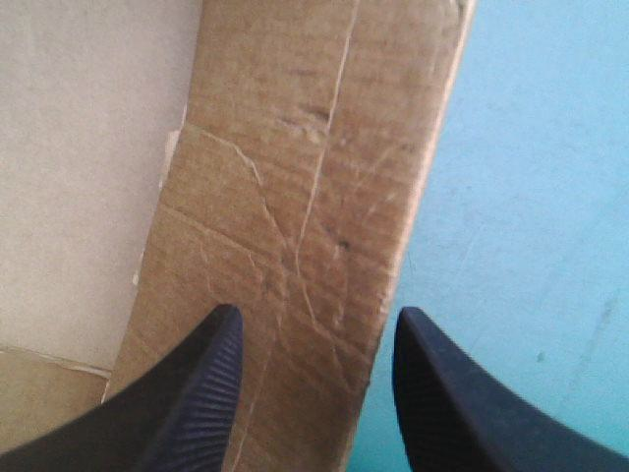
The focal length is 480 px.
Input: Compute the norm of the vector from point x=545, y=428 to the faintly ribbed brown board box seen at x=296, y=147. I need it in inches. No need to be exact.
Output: 4in
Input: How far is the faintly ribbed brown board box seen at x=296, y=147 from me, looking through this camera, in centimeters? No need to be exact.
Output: 14cm
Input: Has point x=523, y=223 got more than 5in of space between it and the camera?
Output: yes
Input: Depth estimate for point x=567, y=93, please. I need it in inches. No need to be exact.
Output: 9in
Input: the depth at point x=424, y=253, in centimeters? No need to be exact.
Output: 22cm
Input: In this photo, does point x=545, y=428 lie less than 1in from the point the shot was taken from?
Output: no
